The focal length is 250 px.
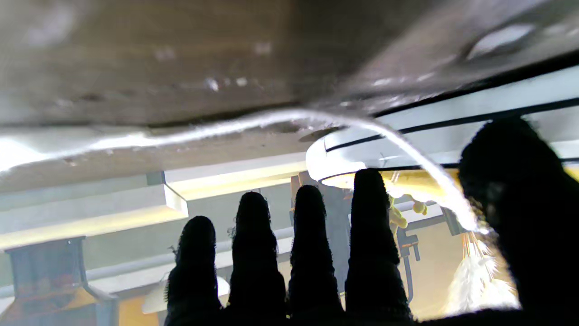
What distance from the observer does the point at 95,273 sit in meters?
0.399

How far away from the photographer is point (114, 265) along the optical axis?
40.7 centimetres

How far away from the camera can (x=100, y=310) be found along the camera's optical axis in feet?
1.297

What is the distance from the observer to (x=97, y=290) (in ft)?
1.303

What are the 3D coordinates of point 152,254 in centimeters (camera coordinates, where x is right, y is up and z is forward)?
(-23.3, -15.1, 42.4)

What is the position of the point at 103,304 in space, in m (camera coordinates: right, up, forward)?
(-0.299, -0.224, 0.397)

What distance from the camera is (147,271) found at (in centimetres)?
42.1

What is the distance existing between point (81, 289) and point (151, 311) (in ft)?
0.373

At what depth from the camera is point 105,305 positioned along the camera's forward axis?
15.67 inches

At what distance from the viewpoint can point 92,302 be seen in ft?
1.292

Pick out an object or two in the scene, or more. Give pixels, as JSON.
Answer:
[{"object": "lace", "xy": [420, 163]}]

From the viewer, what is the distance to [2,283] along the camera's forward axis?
36.4 centimetres

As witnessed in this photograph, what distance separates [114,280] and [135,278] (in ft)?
0.104
